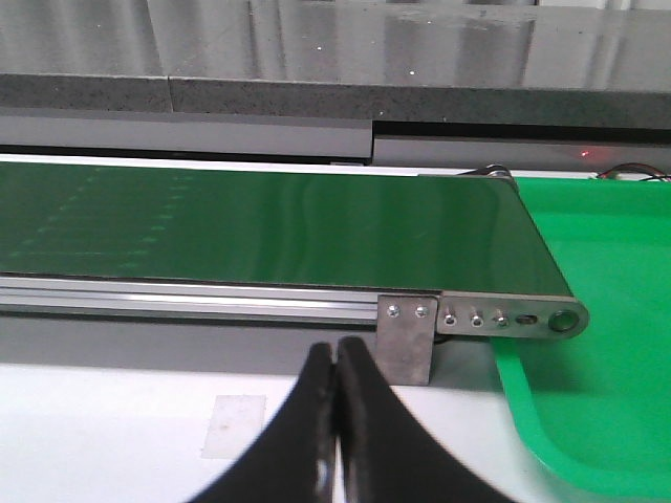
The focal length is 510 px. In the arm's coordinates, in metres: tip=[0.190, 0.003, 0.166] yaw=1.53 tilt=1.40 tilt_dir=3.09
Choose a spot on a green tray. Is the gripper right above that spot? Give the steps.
Green tray: at (588, 395)
Spot straight below the gripper: below the picture
Error right in the picture ≈ 0.155 m
Error up in the picture ≈ 0.140 m
Picture right, in the arm's axes = (cos(yaw), sin(yaw)) = (cos(1.53), sin(1.53)) = (0.041, 0.999)
Picture up, in the arm's axes = (-sin(yaw), cos(yaw)) = (-0.999, 0.041)
Move = error right × picture right + error up × picture up = 0.155 × (0.041, 0.999) + 0.140 × (-0.999, 0.041) = (-0.134, 0.161) m
Goal = tip + move = (0.190, 0.003) + (-0.134, 0.161) = (0.056, 0.164) m
Length of the move = √((-0.134)² + 0.161²) = 0.209 m
Lined up (within 0.02 m)? 0.209 ≥ 0.02, so no
